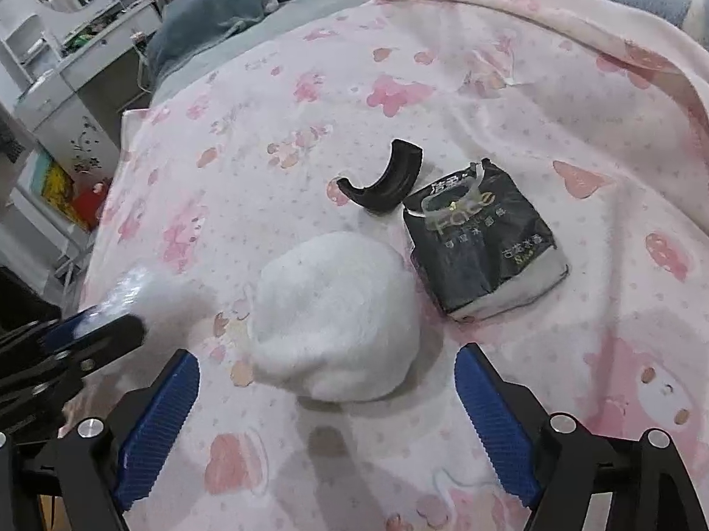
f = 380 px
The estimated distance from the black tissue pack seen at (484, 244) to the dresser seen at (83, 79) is 1.665 m.
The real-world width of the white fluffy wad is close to 0.065 m.
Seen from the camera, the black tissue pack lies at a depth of 0.140 m.
